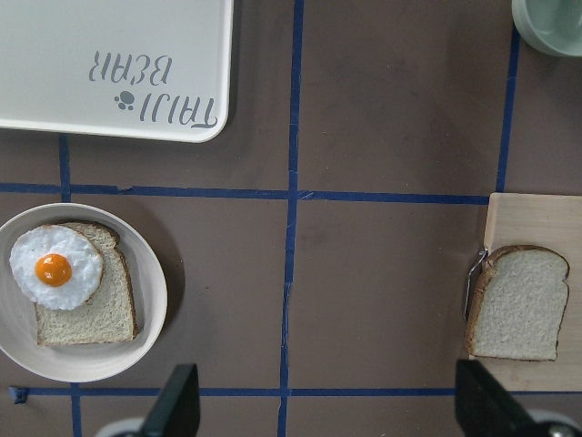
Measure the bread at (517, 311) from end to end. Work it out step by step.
Real size ~ 13.3 cm
Edge pixels: (508, 358), (530, 245)
Apparent size = sqrt((530 - 508)**2 + (358 - 245)**2) = 115 px
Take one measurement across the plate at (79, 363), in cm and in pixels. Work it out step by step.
Real size ~ 19.9 cm
Edge pixels: (83, 205), (83, 381)
Apparent size = 381 - 205 = 176 px
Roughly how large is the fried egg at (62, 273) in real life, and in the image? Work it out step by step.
Real size ~ 9.1 cm
Edge pixels: (24, 235), (87, 298)
Apparent size = sqrt((87 - 24)**2 + (298 - 235)**2) = 89 px
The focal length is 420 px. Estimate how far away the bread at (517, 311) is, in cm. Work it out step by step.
Depth = focal length * real size / apparent size = 420 * 13.3 / 115 = 48.6 cm
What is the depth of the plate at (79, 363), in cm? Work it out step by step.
Depth = focal length * real size / apparent size = 420 * 19.9 / 176 = 47.5 cm
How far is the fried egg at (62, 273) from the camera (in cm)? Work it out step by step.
Depth = focal length * real size / apparent size = 420 * 9.1 / 89 = 42.9 cm
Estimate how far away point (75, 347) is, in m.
0.476
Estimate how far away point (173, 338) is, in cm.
48.6
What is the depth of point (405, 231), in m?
0.482
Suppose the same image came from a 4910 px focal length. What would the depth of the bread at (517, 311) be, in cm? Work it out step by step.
Depth = focal length * real size / apparent size = 4910 * 13.3 / 115 = 567.9 cm
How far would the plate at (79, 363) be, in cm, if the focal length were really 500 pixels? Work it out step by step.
Depth = focal length * real size / apparent size = 500 * 19.9 / 176 = 56.5 cm
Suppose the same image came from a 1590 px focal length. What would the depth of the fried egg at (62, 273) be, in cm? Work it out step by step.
Depth = focal length * real size / apparent size = 1590 * 9.1 / 89 = 162.6 cm
